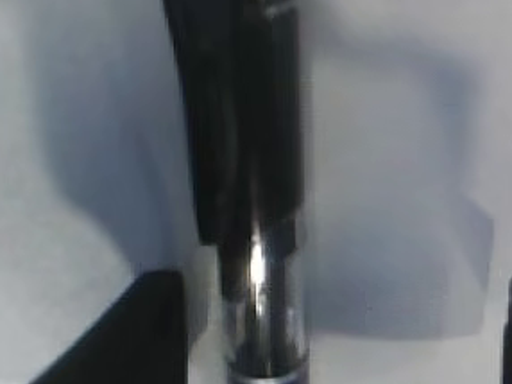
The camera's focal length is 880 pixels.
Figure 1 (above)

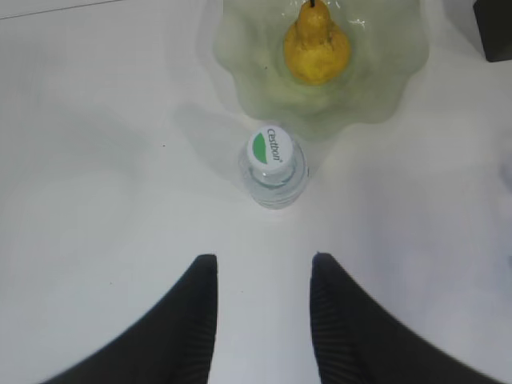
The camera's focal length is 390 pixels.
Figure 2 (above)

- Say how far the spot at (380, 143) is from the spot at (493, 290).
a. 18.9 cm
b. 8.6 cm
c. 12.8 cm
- a.
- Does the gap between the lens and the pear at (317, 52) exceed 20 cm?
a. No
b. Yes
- b.
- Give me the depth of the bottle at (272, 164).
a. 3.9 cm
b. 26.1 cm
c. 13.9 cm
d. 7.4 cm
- b.
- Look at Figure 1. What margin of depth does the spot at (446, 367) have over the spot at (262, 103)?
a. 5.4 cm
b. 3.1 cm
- b.
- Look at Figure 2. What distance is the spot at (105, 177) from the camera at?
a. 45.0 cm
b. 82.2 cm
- a.
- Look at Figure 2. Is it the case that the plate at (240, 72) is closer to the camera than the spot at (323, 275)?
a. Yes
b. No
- b.
